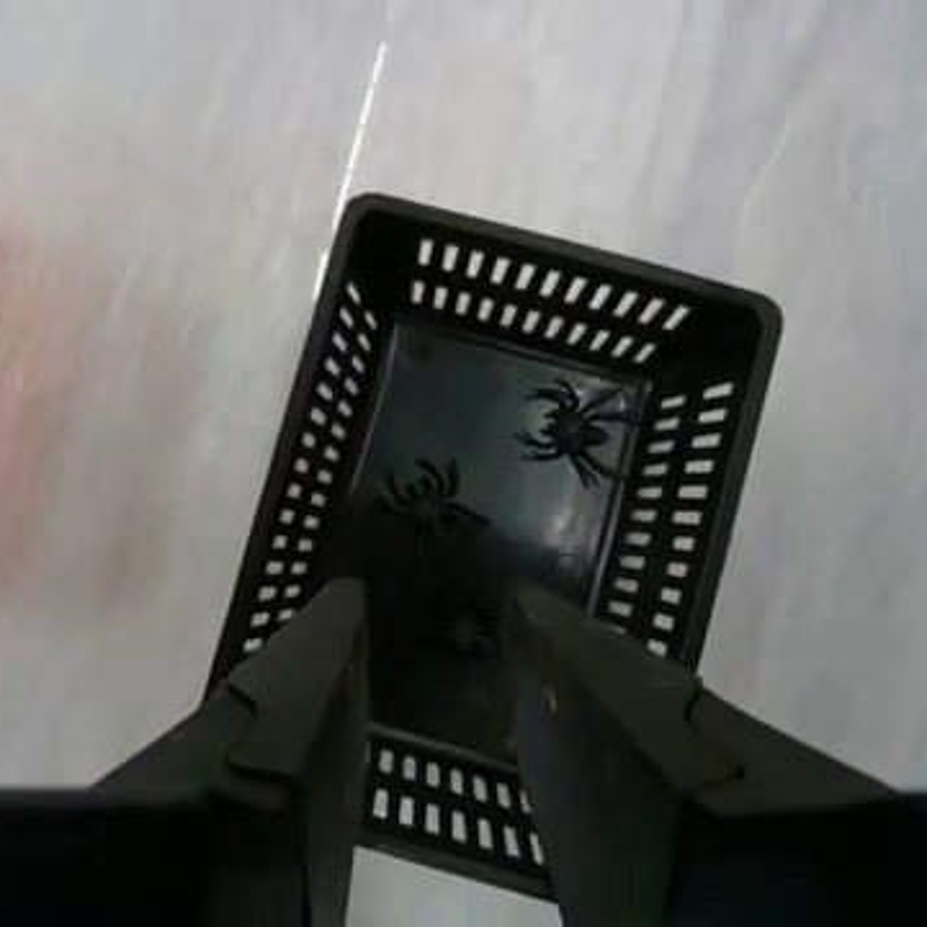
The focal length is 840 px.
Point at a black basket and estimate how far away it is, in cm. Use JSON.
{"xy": [521, 415], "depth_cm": 25.5}
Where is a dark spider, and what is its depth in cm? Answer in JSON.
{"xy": [572, 428], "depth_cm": 25.4}
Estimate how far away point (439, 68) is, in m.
0.268
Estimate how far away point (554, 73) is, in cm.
26.6
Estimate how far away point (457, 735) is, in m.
0.249
